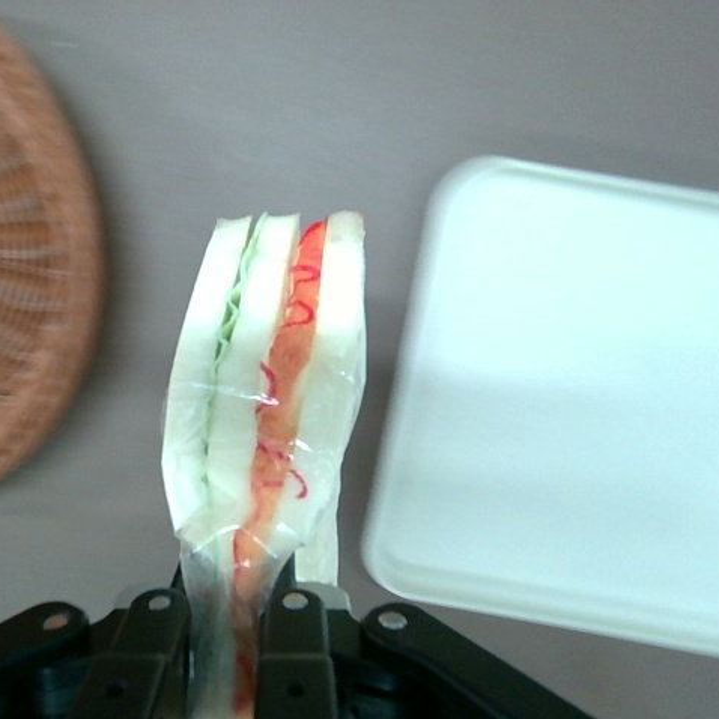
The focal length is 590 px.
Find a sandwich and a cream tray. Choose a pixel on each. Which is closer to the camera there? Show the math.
Sandwich: pixel (265, 450), depth ≈ 13.9 cm
Cream tray: pixel (584, 406), depth ≈ 34.2 cm
Depths: 13.9 < 34.2
Answer: sandwich
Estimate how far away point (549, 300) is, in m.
0.332
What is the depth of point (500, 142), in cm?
31.9
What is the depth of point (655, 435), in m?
0.343
